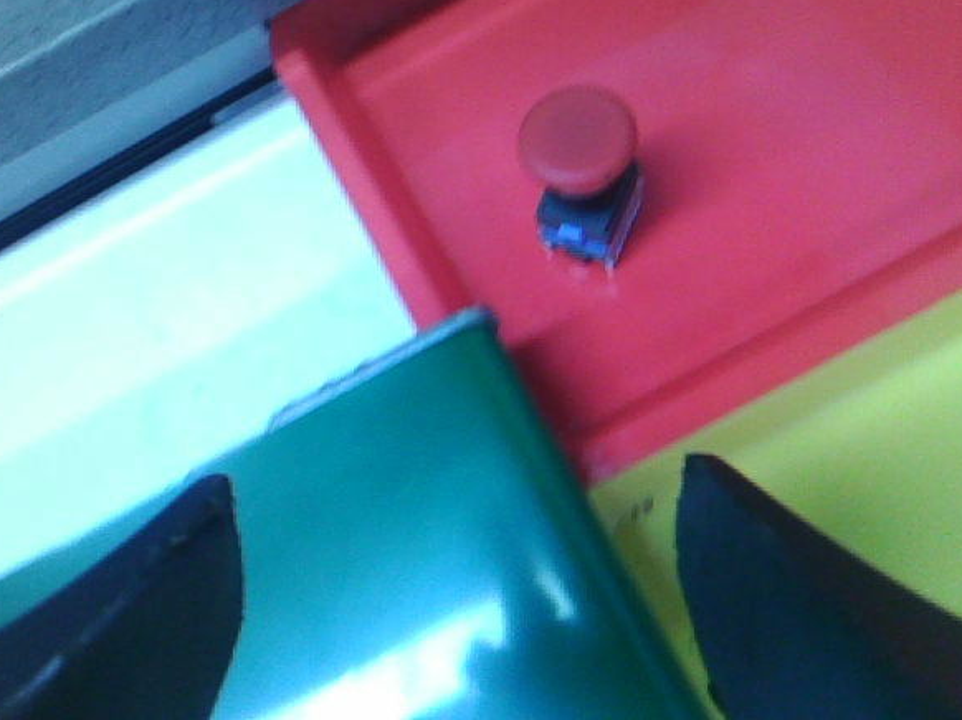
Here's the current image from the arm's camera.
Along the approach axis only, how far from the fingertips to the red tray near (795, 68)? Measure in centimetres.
about 24.9 cm
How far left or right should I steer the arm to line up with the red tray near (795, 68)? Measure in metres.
0.136 m right
